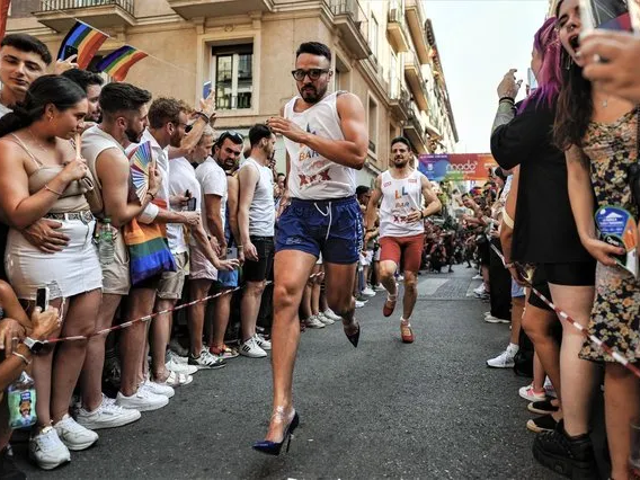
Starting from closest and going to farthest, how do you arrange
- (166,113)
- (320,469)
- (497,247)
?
(320,469)
(166,113)
(497,247)

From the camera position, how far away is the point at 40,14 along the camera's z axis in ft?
58.5

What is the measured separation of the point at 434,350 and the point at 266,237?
205 cm

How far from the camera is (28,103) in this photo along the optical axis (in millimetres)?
2732

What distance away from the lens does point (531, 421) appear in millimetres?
2951

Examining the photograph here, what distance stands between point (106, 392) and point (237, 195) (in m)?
2.27

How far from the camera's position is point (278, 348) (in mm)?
2770

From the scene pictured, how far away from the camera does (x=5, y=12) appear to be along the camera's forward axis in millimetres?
4049

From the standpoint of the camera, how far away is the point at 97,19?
57.8 ft

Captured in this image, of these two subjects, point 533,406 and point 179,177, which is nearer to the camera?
point 533,406

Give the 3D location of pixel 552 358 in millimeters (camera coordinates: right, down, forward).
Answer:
(1221, 624, 2762)

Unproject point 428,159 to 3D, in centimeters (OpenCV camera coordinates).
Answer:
(484, -358, 2356)

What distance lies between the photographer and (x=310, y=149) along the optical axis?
10.4 feet

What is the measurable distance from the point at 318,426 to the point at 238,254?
101 inches

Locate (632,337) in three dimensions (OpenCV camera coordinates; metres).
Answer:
(1.14, 0.36, 1.92)

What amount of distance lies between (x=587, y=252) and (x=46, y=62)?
3312 millimetres

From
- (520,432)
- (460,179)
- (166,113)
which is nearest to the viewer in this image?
(520,432)

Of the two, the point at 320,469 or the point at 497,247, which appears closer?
the point at 320,469

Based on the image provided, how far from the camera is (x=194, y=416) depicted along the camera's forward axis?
3.28 m

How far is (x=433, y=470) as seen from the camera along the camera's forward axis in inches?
95.5

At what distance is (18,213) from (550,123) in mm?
2482

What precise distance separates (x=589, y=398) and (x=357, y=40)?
61.4 ft

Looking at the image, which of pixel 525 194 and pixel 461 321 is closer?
pixel 525 194
